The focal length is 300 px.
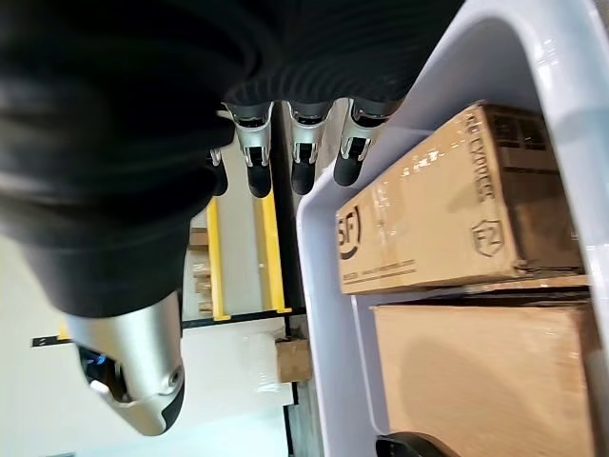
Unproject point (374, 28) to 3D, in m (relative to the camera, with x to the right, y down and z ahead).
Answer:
(0.017, -0.043, 0.061)

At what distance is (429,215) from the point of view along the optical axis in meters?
0.274

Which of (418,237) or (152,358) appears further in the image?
(418,237)

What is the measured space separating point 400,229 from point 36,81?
31.0cm

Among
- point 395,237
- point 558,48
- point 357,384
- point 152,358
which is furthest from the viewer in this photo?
point 357,384

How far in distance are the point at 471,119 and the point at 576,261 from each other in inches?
5.03

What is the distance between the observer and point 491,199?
220mm

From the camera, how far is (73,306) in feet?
0.217

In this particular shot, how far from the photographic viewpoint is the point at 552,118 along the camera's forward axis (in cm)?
14.7

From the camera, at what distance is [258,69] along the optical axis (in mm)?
64

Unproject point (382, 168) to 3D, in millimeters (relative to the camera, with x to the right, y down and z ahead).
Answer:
(106, -86, 350)

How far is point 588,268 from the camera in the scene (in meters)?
0.140

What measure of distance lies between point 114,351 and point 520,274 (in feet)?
0.802

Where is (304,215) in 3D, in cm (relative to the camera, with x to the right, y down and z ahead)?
(2.2, -4.4, 48.1)

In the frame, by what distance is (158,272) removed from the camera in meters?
0.068

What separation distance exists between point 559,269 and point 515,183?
0.068 meters

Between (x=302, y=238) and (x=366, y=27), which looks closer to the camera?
(x=366, y=27)

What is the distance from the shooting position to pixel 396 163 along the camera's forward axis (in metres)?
0.314

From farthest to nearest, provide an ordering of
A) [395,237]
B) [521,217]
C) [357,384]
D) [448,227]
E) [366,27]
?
[357,384] → [395,237] → [448,227] → [521,217] → [366,27]

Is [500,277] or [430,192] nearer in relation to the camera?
[500,277]

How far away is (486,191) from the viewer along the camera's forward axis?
0.730ft

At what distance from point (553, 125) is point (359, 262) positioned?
10.26 inches

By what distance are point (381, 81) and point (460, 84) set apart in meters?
0.197
